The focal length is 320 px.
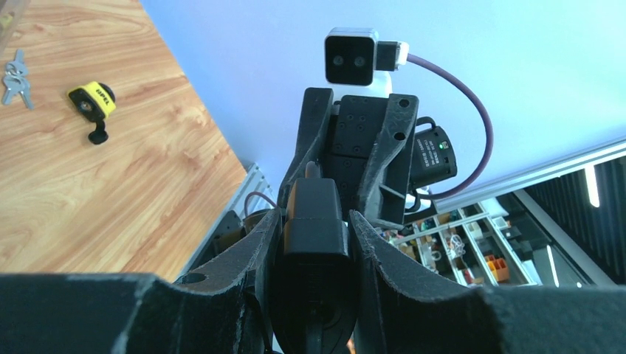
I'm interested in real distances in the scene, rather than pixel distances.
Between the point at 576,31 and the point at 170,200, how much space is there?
824 mm

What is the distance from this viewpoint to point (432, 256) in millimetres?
4674

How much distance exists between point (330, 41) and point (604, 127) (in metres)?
0.774

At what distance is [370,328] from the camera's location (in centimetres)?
9.3

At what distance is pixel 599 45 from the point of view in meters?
0.630

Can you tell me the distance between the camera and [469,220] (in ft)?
15.333

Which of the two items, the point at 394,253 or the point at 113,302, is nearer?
the point at 113,302

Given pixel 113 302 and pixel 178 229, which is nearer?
pixel 113 302

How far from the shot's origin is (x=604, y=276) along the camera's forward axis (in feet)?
11.913

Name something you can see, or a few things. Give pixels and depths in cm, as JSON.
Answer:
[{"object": "yellow padlock", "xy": [92, 106], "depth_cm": 41.3}, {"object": "black lock", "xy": [317, 220], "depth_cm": 10.9}]

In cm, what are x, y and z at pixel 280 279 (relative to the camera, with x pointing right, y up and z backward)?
(-1.2, -3.1, -10.0)

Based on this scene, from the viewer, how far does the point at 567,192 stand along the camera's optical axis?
398.6 cm

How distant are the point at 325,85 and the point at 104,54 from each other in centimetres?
42.7

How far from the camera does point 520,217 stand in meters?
4.494

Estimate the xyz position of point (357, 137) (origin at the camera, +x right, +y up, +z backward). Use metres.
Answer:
(0.030, 0.033, -0.245)

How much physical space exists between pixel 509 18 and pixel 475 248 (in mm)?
4334

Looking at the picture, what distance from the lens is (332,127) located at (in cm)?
25.2

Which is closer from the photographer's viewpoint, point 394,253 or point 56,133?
point 394,253
